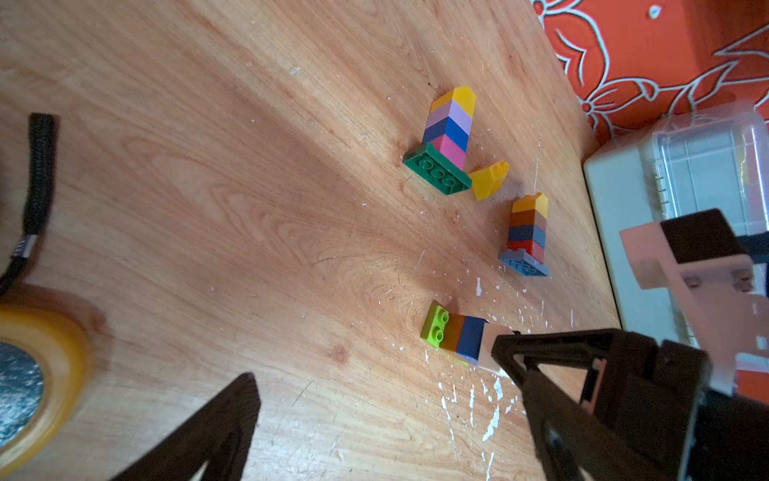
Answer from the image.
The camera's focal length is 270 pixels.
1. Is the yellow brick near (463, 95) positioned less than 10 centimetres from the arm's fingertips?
no
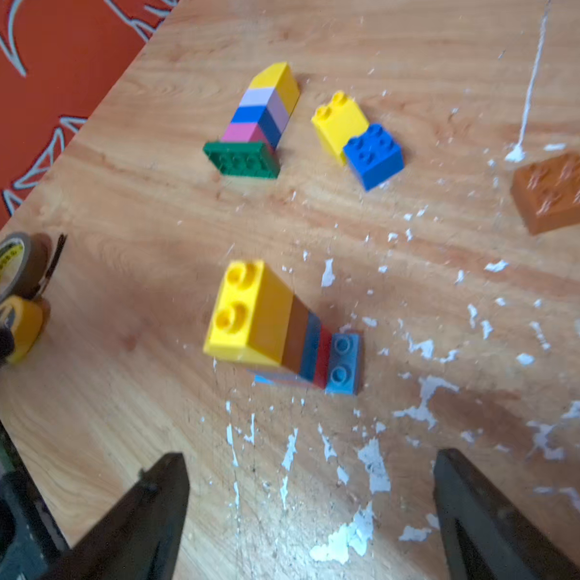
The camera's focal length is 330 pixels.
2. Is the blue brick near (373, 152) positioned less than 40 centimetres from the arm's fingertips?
yes
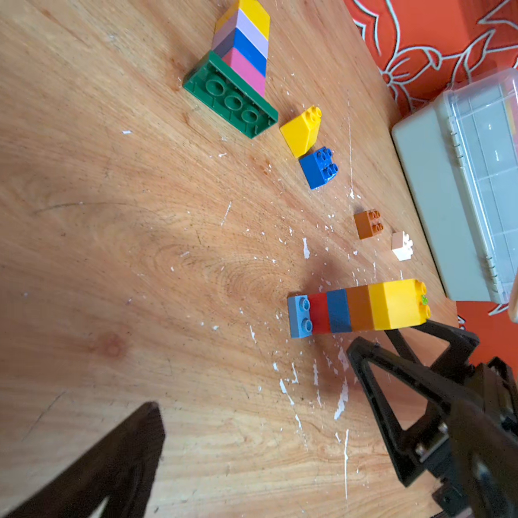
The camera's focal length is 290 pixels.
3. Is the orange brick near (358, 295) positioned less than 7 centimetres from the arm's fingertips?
no
